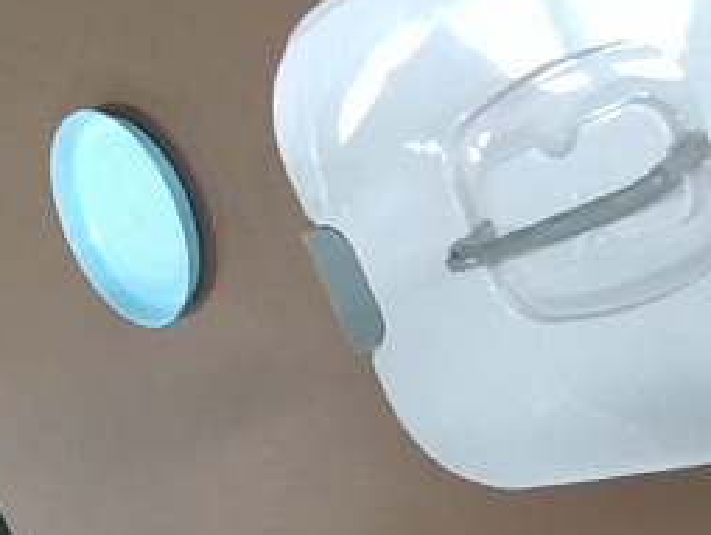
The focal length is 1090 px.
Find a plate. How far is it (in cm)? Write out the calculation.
Position in the image: (127, 217)
Endpoints: (84, 109), (168, 319)
Span in the image = √((168 − 84)² + (319 − 109)²) = 226 px
True span ≈ 18.0 cm
Distance from the camera = focal length × true span / span in the image = 1090 × 18.0 / 226 = 86.8 cm
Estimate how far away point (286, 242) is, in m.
0.791
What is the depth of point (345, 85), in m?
0.471
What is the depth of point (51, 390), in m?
1.139
